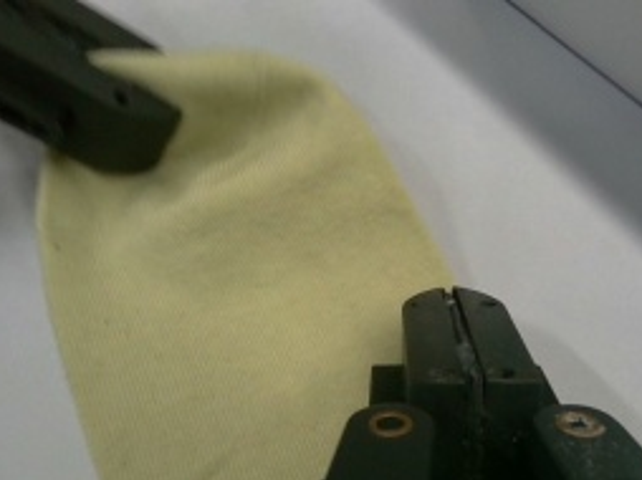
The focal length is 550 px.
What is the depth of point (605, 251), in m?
0.127
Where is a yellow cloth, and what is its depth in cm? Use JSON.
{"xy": [238, 258], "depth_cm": 11.1}
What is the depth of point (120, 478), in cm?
9.2
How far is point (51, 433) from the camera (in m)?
0.114
